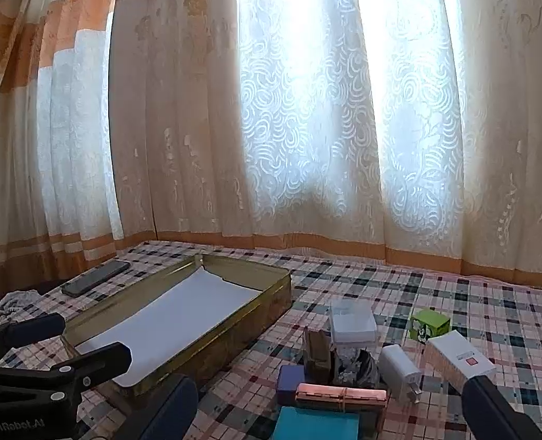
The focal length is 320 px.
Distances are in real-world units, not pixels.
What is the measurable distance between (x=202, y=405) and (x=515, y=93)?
1.992ft

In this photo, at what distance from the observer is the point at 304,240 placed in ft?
2.182

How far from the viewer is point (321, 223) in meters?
0.636

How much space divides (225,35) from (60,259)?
1.012 meters

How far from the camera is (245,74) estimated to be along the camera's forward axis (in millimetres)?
589

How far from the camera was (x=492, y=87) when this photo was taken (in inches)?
15.85

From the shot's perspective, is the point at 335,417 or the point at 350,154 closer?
the point at 335,417

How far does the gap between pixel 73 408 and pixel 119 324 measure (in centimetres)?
34.8

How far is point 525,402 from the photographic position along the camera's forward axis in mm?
202

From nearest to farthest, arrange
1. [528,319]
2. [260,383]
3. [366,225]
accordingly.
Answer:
1. [260,383]
2. [528,319]
3. [366,225]

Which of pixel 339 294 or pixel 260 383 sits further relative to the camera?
pixel 339 294

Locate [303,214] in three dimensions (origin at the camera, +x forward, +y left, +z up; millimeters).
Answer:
(658, -66, 12)

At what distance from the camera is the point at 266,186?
0.646 meters

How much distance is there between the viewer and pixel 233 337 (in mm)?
341

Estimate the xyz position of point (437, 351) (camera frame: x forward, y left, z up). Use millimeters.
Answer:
(281, -172, -133)

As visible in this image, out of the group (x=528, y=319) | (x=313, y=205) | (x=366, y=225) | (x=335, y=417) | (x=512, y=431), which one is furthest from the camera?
(x=313, y=205)

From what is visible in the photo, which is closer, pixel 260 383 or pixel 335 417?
pixel 335 417

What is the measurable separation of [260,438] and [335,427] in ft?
0.234

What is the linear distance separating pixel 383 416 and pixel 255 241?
0.504 metres

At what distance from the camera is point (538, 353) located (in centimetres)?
26.6

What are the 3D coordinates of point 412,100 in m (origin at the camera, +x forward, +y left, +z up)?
(0.468, -0.219, 0.206)

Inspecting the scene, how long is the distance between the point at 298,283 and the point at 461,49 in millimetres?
492

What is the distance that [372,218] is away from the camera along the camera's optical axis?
1.857 ft
